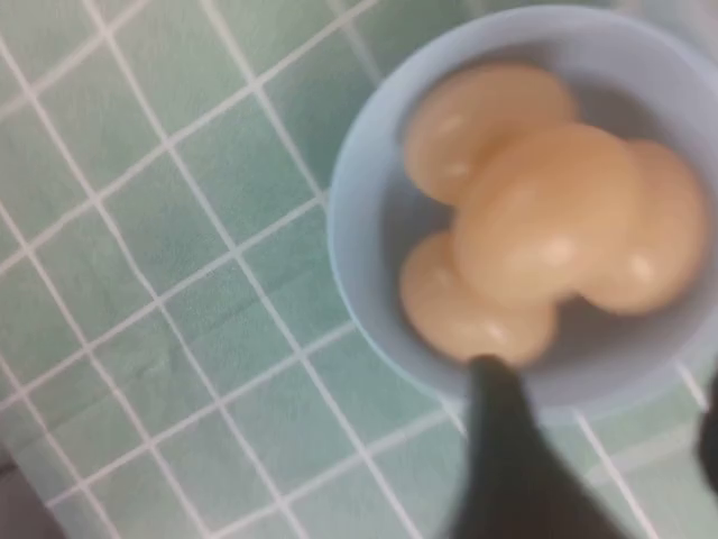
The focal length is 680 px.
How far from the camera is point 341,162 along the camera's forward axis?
0.220 meters

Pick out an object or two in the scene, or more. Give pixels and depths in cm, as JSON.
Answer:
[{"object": "bowl", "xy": [360, 226], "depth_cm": 23.5}, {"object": "eggs", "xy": [550, 213], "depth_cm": 18.1}]

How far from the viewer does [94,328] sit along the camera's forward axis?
0.292 metres

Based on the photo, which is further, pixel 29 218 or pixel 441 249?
pixel 29 218

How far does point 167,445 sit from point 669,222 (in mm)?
214

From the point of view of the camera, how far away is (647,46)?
20.5cm

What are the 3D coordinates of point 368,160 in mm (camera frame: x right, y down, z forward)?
(6, -40, 231)

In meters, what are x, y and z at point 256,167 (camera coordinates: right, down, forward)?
(-0.037, -0.043, 0.267)

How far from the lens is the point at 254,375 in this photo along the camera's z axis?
27.9cm

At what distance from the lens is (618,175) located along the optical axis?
17.9 cm

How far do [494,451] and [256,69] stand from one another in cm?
21.4

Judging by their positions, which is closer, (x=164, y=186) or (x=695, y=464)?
(x=695, y=464)

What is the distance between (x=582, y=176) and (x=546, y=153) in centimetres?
1.2

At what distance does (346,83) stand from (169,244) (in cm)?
9.7

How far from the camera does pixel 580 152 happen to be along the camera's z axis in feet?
0.592

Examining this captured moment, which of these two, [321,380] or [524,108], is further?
[321,380]

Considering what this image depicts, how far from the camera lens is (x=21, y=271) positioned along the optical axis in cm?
29.7

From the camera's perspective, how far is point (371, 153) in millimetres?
231
